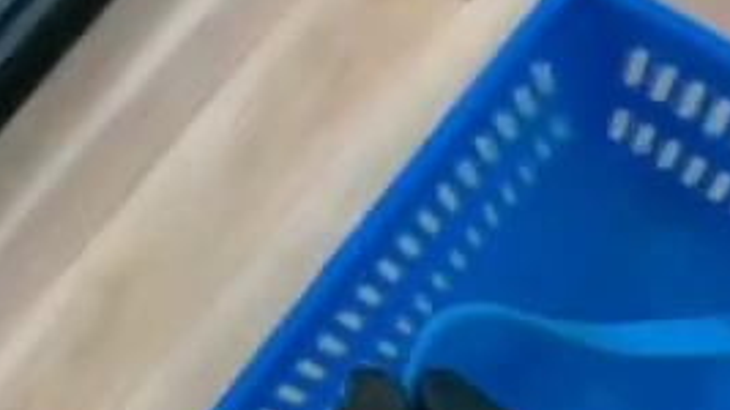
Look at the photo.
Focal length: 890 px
> Is the gap between the camera and the blue basket at <600, 107> smaller than 10 centimetres? Reply YES or NO.
NO
> If I drew a straight line from the blue basket at <600, 107> to pixel <252, 373>, how long would it be?
I get 10.7 centimetres.
> Let me know the depth of pixel <168, 31>.
Roughly 27.9 centimetres.
> Between pixel <463, 36> and pixel <567, 69>, which is nearer the lens?
It looks like pixel <567, 69> is nearer.
> Need depth of pixel <425, 200> from the camera.
Approximately 19.3 centimetres.
> Give me the direct distance from pixel <168, 31> to pixel <567, 69>.
roughly 13.2 centimetres
> Is pixel <526, 261> further away from the camera than pixel <252, 373>? Reply YES or NO.
YES
